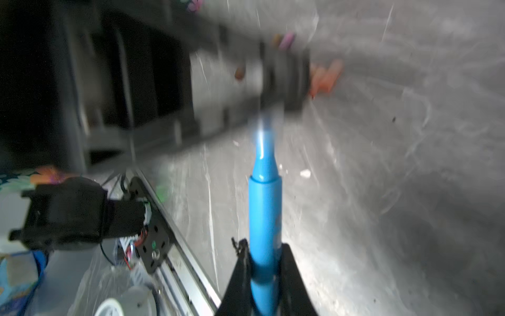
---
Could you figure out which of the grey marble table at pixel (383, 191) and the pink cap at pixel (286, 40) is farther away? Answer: pink cap
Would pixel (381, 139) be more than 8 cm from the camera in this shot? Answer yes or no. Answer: Yes
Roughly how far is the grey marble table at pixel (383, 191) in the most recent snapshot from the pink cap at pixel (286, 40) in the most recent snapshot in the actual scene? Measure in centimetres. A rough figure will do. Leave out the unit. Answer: 25
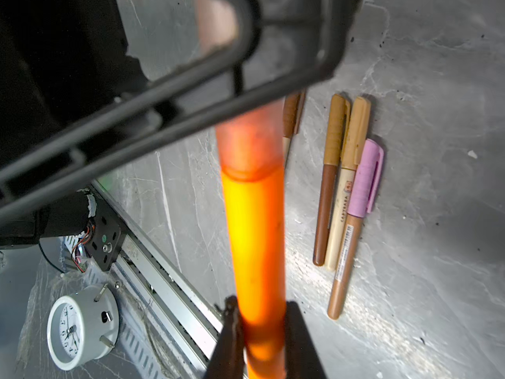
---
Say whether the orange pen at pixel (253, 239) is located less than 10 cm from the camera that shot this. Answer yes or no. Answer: Yes
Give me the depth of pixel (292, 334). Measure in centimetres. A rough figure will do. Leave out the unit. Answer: 8
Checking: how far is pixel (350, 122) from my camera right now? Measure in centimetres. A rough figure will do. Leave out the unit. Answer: 21
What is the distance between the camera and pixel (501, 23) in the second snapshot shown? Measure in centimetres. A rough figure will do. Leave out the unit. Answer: 17
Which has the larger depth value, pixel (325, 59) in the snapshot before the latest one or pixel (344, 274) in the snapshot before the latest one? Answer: pixel (325, 59) in the snapshot before the latest one
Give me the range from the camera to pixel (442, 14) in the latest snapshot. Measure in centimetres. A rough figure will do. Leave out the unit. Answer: 19
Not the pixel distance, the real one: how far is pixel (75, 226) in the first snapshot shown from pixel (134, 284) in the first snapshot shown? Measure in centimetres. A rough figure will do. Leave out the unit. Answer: 15
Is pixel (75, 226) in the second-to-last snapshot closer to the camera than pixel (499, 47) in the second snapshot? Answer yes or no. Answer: No
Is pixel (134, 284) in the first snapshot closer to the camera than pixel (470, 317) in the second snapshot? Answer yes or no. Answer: No
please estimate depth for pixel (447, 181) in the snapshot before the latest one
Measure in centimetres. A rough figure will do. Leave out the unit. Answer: 16
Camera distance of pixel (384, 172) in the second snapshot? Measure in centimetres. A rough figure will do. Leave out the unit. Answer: 21
